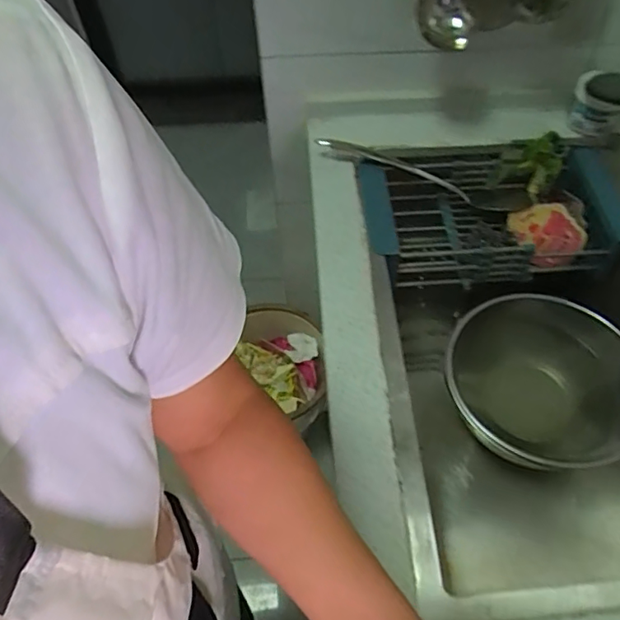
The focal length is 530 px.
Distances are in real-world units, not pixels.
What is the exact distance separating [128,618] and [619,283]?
2.376 feet

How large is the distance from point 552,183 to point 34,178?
0.810 meters

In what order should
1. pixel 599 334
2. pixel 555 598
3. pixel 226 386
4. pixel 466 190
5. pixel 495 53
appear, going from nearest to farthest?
pixel 226 386
pixel 555 598
pixel 599 334
pixel 495 53
pixel 466 190

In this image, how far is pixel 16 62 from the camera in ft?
0.571

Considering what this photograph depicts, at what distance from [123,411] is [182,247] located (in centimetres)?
7.7

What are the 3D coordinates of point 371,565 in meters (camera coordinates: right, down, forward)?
(0.043, 0.176, 0.367)

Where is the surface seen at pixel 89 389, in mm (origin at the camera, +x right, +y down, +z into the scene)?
(-87, 32, 216)

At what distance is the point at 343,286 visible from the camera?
0.676 metres

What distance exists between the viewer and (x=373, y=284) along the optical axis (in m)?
0.689

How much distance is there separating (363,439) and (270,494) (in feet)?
0.669

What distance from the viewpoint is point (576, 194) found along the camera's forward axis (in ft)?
2.738

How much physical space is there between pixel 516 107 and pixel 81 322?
84.5cm

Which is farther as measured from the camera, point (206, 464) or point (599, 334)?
point (599, 334)

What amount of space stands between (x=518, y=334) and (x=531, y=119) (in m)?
0.370

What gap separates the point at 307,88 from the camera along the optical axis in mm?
881

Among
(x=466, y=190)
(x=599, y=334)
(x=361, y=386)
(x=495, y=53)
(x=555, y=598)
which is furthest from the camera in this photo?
(x=466, y=190)

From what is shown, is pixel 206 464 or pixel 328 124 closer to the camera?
pixel 206 464

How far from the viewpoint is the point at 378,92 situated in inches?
33.39

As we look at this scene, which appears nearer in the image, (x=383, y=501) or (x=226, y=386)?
(x=226, y=386)

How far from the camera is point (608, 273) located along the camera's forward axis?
72.7 centimetres

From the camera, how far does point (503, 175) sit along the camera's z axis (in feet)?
2.757

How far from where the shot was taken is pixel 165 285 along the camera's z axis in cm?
23.1

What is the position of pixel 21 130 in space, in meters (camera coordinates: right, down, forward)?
(-0.093, -0.058, 0.175)
